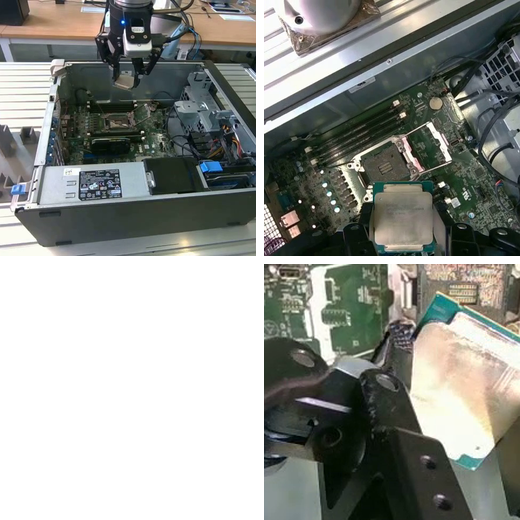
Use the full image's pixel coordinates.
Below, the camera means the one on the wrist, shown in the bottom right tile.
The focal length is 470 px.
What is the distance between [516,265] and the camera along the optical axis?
0.283 meters

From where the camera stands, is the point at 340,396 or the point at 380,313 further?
the point at 380,313

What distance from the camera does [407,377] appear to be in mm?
131

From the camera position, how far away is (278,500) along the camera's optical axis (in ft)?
0.897

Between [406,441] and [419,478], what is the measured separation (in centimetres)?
1.1

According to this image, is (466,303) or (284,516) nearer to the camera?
(284,516)

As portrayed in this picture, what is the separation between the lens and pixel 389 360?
0.134 metres

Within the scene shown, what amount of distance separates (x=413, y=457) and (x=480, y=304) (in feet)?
0.768

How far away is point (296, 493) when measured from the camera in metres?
0.280

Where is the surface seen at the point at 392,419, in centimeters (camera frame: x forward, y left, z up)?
(10.1, 0.0, -0.6)

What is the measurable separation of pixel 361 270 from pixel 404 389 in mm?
202

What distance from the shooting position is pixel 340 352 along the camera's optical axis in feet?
1.101

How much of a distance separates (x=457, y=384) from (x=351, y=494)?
52 mm

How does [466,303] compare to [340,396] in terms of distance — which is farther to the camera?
[466,303]

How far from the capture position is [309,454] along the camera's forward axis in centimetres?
11.2

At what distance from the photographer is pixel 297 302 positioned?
31.8 centimetres

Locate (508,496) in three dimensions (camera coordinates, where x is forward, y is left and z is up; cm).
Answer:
(13.2, -3.4, -3.0)
